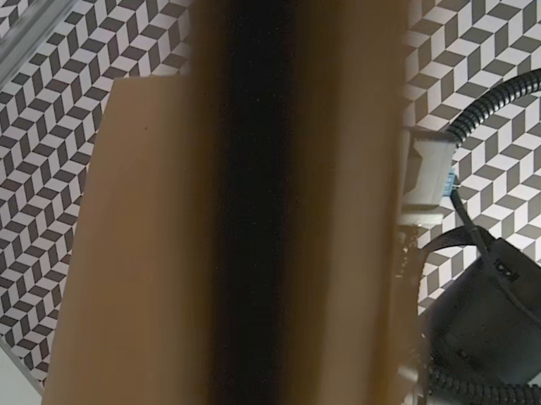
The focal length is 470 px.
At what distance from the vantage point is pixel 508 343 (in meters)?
0.246

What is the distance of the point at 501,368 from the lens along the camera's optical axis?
0.247 metres

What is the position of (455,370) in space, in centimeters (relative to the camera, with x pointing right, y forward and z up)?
(8.9, 25.1, -7.9)

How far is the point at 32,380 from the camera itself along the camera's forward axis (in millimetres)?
688

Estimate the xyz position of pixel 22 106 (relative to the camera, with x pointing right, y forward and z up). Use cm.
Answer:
(-38.2, 69.2, 14.0)

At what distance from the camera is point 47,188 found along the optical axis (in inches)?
27.67

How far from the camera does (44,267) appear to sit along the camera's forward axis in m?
0.709

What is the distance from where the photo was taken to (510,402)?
0.817 ft

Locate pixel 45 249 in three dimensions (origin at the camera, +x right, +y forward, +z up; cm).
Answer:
(-36.2, 70.8, -7.1)

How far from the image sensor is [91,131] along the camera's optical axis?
2.298ft

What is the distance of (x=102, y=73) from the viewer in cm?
69.5

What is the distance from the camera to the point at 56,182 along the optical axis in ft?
2.304
